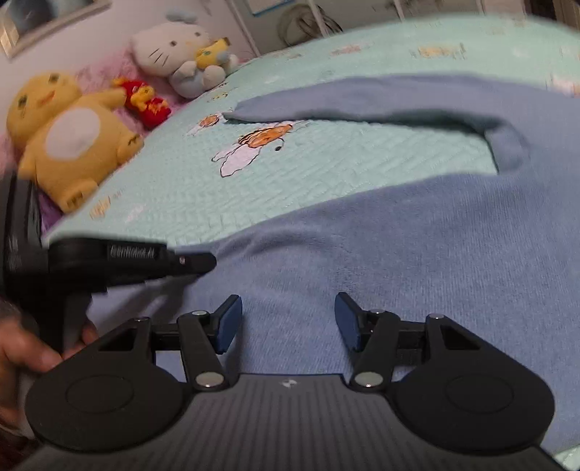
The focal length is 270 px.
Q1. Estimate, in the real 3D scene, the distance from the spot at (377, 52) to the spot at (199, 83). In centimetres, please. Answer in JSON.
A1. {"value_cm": 100.4}

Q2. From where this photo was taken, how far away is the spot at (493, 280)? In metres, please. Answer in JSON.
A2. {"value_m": 0.122}

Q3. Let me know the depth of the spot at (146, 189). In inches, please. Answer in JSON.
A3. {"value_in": 18.5}

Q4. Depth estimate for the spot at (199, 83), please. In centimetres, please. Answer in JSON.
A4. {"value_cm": 119.5}

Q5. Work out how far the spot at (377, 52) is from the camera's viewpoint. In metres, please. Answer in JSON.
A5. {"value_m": 0.561}

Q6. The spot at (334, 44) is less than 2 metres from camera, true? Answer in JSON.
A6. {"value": true}

